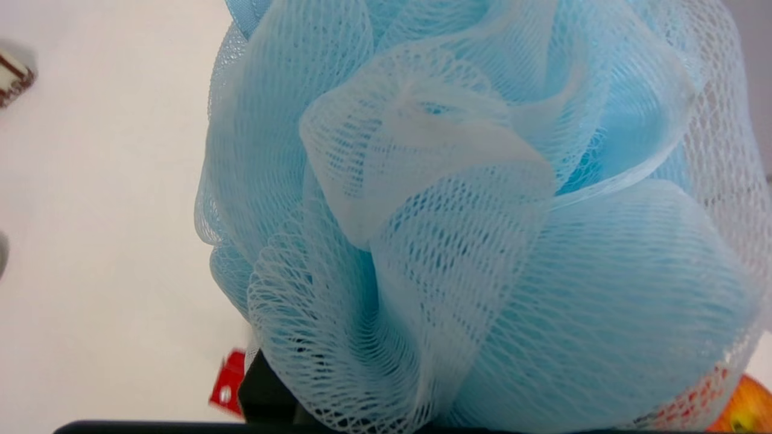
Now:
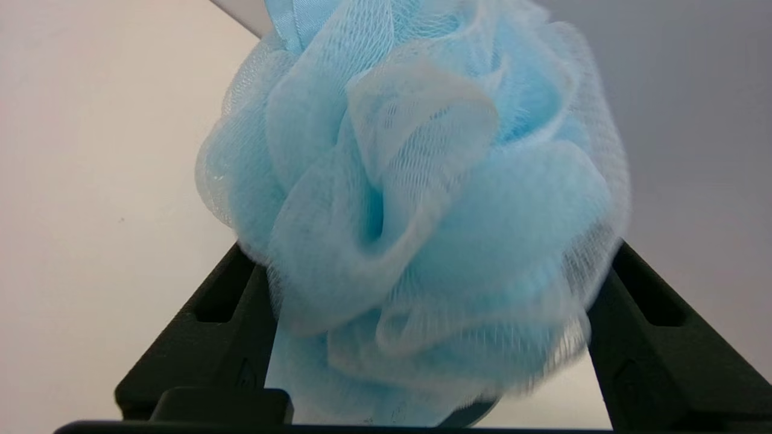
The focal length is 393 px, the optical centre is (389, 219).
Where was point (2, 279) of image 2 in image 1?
[136, 167]
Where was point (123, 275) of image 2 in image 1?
[197, 159]
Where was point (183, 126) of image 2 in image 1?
[208, 67]
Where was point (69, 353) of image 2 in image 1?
[181, 199]
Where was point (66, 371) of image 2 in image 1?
[183, 207]
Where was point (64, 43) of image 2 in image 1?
[116, 18]
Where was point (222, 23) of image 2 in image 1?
out of view
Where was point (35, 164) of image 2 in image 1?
[129, 103]
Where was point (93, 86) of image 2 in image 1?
[144, 47]
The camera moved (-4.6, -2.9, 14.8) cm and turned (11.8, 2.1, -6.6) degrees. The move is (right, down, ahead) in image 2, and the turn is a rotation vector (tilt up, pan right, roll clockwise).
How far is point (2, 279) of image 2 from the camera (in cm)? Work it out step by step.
Match in image 1: (136, 167)
Lens distortion: small
Corrected for the turn = (136, 167) rotated by (-11.8, -2.1, 6.6) degrees = (122, 218)
Parallax in x = 122 - 2 = 120 px
Pixels from centre = 122 - 389 = -267 px
Depth = (focal length * move right - pixels from centre * move ahead) / parallax = (393 * (-4.6) - (-267) * 14.8) / 120 = (-1807.8 - (-3951.6)) / 120 = 2143.8 / 120 = 17.9 cm
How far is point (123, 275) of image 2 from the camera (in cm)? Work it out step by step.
Match in image 1: (197, 159)
Lens distortion: small
Corrected for the turn = (197, 159) rotated by (-11.8, -2.1, 6.6) degrees = (186, 217)
Parallax in x = 186 - 123 = 63 px
Pixels from centre = 186 - 389 = -203 px
Depth = (focal length * move right - pixels from centre * move ahead) / parallax = (393 * (-4.6) - (-203) * 14.8) / 63 = (-1807.8 - (-3004.4)) / 63 = 1196.6 / 63 = 19.0 cm
